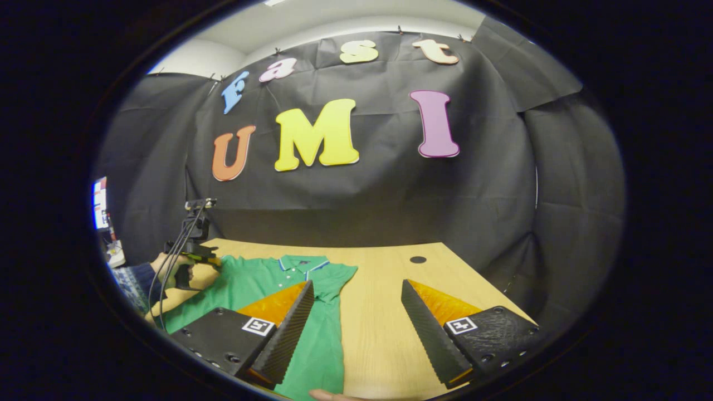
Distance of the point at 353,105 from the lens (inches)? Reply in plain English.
I'd estimate 23.8 in.
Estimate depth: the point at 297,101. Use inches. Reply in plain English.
Maybe 25.6 in.
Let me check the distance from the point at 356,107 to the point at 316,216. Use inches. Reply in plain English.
That's roughly 20.1 in.
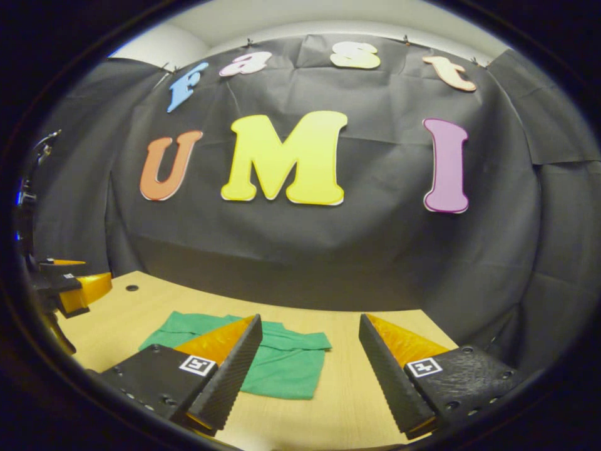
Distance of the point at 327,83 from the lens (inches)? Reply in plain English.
I'd estimate 20.6 in.
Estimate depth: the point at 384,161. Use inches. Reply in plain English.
Maybe 18.4 in.
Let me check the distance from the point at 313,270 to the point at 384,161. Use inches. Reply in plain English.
That's roughly 15.0 in.
